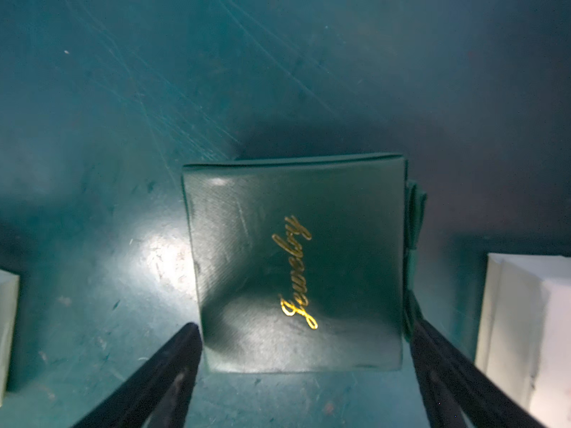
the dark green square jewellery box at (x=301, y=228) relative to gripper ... Left 4 mm, up 41 mm, forward 15 mm.
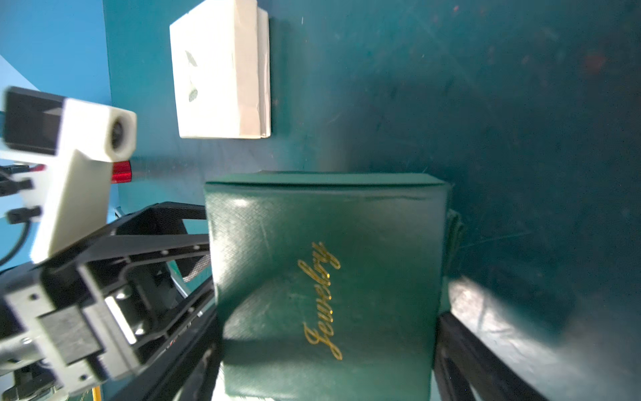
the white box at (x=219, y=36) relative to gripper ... Left 74 mm, up 108 mm, forward 118 mm.
